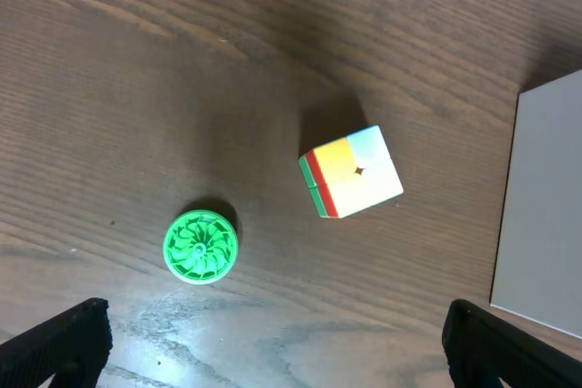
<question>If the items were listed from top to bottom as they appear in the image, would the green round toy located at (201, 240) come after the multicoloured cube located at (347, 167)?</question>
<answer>yes</answer>
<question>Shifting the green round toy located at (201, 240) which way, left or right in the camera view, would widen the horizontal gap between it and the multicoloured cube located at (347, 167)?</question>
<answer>left</answer>
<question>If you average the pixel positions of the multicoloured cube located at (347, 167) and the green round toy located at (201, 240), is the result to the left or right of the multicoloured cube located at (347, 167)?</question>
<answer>left</answer>
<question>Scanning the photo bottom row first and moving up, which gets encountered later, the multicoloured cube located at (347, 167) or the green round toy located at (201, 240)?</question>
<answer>the multicoloured cube</answer>
